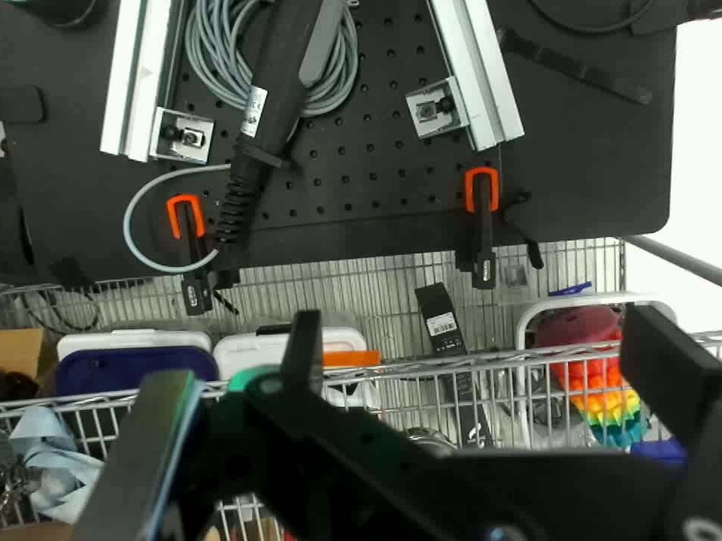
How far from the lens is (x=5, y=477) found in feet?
2.14

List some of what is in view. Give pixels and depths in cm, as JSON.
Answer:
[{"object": "black table", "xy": [383, 179], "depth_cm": 50.4}]

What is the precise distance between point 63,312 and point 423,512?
1.47 metres

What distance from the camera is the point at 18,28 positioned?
0.50 meters

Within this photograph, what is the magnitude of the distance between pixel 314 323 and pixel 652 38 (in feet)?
1.50

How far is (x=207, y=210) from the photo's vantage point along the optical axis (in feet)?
1.71

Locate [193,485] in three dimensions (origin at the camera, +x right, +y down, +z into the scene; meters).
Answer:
(-0.027, 0.035, 0.090)

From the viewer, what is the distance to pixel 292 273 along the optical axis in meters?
1.25

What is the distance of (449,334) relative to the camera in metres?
1.09

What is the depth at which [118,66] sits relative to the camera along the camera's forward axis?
474 millimetres

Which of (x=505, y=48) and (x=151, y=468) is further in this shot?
(x=505, y=48)

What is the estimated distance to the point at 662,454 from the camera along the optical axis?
0.55m

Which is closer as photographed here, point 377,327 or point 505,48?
point 505,48

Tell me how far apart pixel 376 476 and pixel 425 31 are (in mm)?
457

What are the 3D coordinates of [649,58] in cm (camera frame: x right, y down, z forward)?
(24.6, -18.1, 46.5)

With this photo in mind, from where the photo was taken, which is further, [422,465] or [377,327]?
[377,327]

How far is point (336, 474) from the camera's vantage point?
91mm

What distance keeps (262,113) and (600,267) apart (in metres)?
0.93
